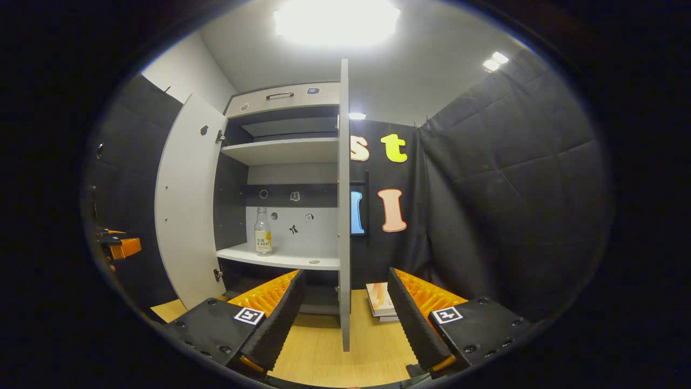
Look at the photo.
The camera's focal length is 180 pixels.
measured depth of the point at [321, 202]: 82.4 centimeters.
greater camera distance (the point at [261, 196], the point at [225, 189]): The point at [261, 196].
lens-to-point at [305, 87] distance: 56.3 centimeters.
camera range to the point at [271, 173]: 82.8 centimeters.
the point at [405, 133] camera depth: 130.3 centimeters.
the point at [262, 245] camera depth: 57.8 centimeters.
